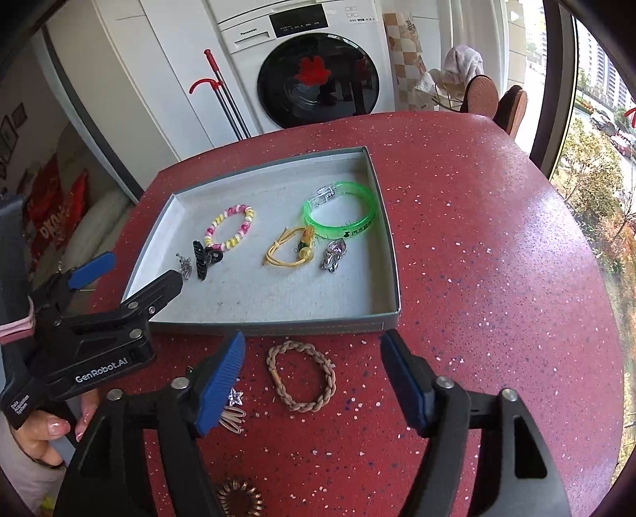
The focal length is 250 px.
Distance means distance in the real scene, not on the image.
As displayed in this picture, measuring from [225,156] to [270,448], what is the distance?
463mm

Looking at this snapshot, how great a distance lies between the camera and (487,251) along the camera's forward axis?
0.190m

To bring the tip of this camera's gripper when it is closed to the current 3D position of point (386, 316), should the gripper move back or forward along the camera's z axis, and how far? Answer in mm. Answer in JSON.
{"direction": "forward", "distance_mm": 21}

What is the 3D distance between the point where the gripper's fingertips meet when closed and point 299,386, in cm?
6.8

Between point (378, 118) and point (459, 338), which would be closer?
point (459, 338)

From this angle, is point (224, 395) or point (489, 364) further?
point (489, 364)

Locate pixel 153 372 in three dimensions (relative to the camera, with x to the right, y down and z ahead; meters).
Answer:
(-0.169, 0.108, 0.206)

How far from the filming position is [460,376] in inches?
5.69

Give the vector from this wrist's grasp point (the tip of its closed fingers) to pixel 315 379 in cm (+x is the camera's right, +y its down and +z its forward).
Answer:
(0.2, 4.6, 4.4)

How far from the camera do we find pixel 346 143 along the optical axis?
0.336m

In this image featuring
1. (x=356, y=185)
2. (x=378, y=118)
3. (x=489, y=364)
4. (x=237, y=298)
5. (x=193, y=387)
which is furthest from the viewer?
(x=378, y=118)

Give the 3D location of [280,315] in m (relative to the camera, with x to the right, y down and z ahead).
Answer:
(-0.027, 0.037, 0.206)

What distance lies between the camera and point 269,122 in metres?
0.930

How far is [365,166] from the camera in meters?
0.270

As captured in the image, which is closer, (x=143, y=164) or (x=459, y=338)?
(x=459, y=338)

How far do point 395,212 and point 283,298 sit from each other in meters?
0.144

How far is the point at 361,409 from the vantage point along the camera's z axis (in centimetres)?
15.3

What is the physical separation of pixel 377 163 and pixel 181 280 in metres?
0.270

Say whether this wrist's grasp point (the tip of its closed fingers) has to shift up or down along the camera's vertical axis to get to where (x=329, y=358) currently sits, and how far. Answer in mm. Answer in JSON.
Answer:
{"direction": "down", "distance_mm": 30}

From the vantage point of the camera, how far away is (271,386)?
177 mm

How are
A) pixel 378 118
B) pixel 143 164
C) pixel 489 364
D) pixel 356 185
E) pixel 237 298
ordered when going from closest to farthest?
1. pixel 489 364
2. pixel 237 298
3. pixel 356 185
4. pixel 378 118
5. pixel 143 164

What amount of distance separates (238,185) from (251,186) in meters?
0.019

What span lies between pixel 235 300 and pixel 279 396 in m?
0.100

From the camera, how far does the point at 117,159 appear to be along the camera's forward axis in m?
0.686

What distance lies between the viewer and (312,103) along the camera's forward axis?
2.776ft

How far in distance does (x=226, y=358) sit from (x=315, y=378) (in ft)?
0.340

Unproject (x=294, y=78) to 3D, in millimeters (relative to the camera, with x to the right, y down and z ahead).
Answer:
(-67, -762, 743)
